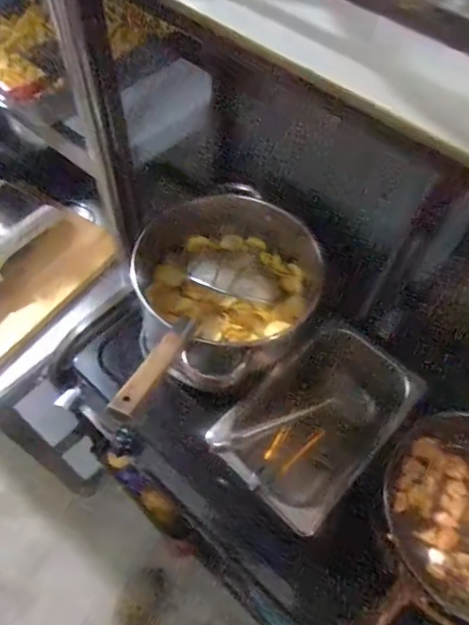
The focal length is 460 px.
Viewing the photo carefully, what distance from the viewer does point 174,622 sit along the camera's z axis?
1.195m

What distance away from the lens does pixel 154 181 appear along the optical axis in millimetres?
724

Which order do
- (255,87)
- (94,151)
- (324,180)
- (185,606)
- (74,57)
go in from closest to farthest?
(74,57)
(94,151)
(255,87)
(324,180)
(185,606)

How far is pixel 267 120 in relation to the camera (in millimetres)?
754

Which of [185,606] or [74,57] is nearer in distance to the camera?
[74,57]

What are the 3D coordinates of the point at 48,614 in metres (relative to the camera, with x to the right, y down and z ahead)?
(-0.498, 0.809, 1.244)

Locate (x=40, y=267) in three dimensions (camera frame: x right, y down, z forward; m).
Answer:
(-0.366, -0.084, 0.874)

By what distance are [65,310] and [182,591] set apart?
2.771ft

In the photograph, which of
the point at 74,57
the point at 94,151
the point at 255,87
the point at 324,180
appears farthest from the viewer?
the point at 324,180

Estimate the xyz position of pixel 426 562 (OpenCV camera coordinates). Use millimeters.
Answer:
(231, 300, 558)

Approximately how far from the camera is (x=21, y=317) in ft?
2.642

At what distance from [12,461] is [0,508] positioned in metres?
0.158

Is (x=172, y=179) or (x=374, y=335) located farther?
(x=374, y=335)

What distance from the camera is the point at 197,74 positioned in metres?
0.676

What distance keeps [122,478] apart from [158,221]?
0.568m

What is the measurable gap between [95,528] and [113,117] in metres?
1.161

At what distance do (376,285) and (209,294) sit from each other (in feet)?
1.126

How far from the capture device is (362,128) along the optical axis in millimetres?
759

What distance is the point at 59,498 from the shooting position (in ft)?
4.440

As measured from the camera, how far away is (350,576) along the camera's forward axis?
757 mm

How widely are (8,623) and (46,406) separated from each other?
81.1 centimetres

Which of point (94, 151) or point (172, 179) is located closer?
point (94, 151)

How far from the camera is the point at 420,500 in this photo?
0.589m
